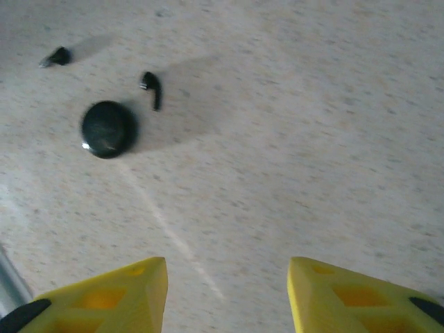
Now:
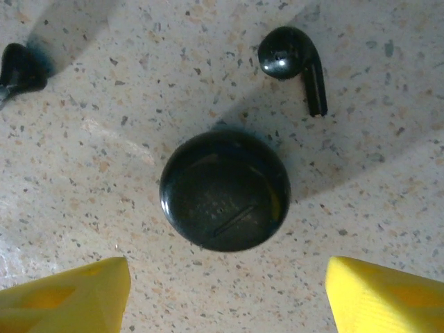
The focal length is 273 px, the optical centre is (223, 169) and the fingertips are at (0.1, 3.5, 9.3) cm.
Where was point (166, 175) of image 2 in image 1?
[87, 114]
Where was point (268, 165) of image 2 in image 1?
[124, 119]
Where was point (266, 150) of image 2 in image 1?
[129, 115]
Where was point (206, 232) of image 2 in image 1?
[89, 138]
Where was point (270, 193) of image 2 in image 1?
[119, 126]
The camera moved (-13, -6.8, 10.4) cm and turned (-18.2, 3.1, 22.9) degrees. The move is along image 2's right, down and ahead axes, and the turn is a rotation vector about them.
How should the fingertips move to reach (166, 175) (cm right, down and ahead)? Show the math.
Same point in image 1: (87, 114)
Lens distortion: small
Without the rotation = (87, 114) rotated by (18.2, -3.1, -22.9) degrees = (25, 85)
Shift in x = 25 - 166 = -141 px
Pixels from centre = 25 - 223 = -198 px
Depth = (focal length * move right - pixels from centre * move ahead) / shift = (273 * (-13) - (-198) * 10.4) / (-141) = (-3549 - (-2059.2)) / (-141) = -1489.8 / (-141) = 10.6 cm
Right of the camera = (x - centre x) * depth / focal length = (166 - 223) * 10.6 / 273 = -2.2 cm
Down from the camera = (y - centre y) * depth / focal length = (175 - 169) * 10.6 / 273 = 0.2 cm
Offset = (right, down, depth) - fingertips = (-2.2, 0.2, 10.6) - (0.1, 3.5, 9.3) = (-2.3, -3.3, 1.3) cm
Would closing now pinch that exact spot? no
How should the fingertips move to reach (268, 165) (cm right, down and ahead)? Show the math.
Same point in image 1: (124, 119)
Lens distortion: small
Without the rotation = (124, 119) rotated by (18.2, -3.1, -22.9) degrees = (66, 74)
Shift in x = 66 - 268 = -202 px
Pixels from centre = 66 - 223 = -157 px
Depth = (focal length * move right - pixels from centre * move ahead) / shift = (273 * (-13) - (-157) * 10.4) / (-202) = (-3549 - (-1632.8)) / (-202) = -1916.2 / (-202) = 9.5 cm
Right of the camera = (x - centre x) * depth / focal length = (268 - 223) * 9.5 / 273 = 1.6 cm
Down from the camera = (y - centre y) * depth / focal length = (165 - 169) * 9.5 / 273 = -0.1 cm
Offset = (right, down, depth) - fingertips = (1.6, -0.1, 9.5) - (0.1, 3.5, 9.3) = (1.5, -3.6, 0.2) cm
Would closing now pinch that exact spot? no
